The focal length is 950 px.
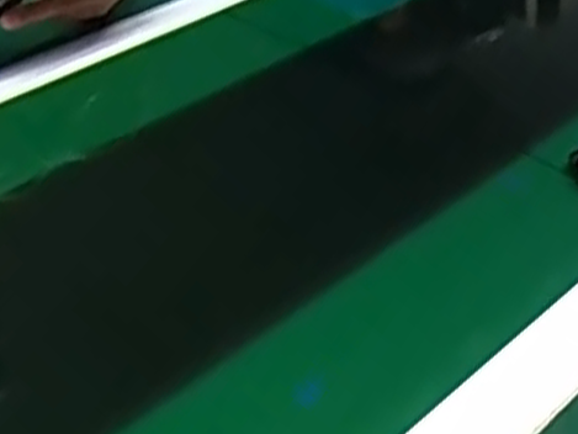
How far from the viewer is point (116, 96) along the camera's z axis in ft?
2.570

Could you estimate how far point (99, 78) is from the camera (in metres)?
0.765

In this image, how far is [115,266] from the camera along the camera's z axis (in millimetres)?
1506

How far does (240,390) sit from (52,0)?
39.9cm

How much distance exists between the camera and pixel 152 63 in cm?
77.7

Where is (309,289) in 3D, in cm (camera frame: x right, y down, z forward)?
(3.5, 11.4, 153.3)

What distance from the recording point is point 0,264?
1.452 metres

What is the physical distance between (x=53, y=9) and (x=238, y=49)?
0.491ft

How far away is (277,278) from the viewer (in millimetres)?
1522

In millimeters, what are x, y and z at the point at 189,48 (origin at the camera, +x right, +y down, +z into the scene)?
(-80, -137, 776)

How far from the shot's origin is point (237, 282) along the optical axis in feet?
4.972

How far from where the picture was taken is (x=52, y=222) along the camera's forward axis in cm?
145.3

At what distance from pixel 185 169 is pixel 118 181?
3.85 inches

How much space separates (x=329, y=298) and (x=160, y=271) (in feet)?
3.534

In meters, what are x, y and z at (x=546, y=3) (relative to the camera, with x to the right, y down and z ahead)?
(0.705, -0.586, 2.511)

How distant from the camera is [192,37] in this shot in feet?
2.520

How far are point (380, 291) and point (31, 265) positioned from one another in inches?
43.16
